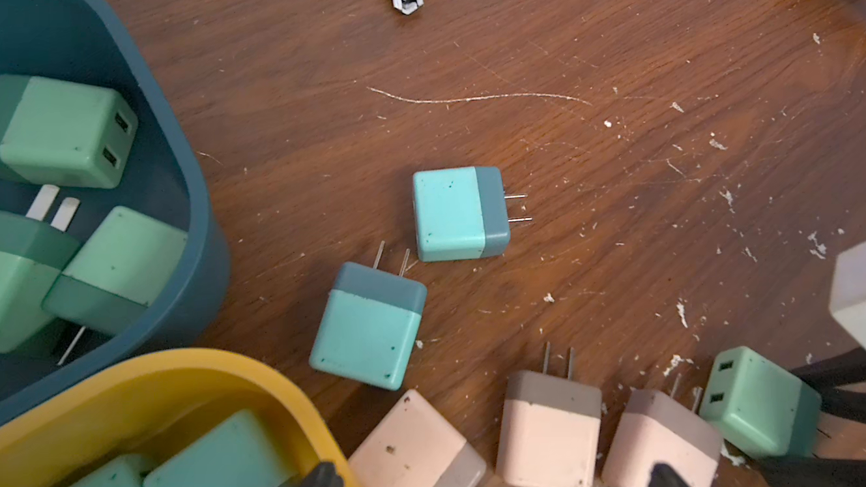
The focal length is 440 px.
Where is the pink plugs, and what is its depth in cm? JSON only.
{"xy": [548, 433], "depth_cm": 18.9}
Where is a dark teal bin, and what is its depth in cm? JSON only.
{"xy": [66, 1], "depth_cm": 17.7}
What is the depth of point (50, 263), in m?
0.17
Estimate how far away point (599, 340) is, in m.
0.24
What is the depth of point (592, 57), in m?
0.31
